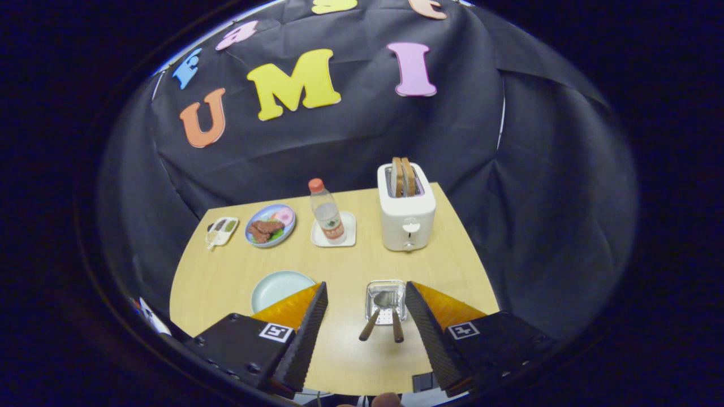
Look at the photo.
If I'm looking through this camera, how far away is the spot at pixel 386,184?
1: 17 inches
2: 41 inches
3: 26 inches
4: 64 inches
1
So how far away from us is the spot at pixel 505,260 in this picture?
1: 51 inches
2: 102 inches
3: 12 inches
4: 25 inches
4
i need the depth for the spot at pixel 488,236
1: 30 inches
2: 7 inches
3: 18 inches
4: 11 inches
1
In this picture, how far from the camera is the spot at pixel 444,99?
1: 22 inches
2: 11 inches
1
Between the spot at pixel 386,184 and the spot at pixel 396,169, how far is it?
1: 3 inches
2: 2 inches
2
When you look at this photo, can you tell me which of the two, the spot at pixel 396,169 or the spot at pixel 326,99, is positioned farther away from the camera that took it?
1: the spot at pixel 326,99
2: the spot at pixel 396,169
1
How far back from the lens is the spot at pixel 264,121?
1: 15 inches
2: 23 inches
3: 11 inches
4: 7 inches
2
